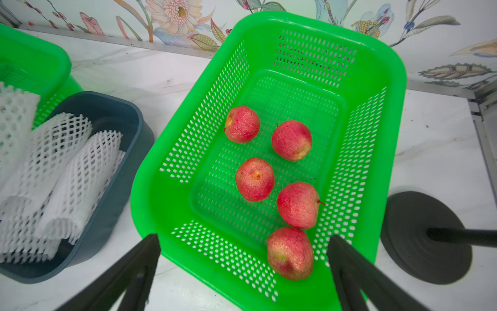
Width of the bare red apple seen at (290, 253) please. I need it in metres.
About 0.056 meters
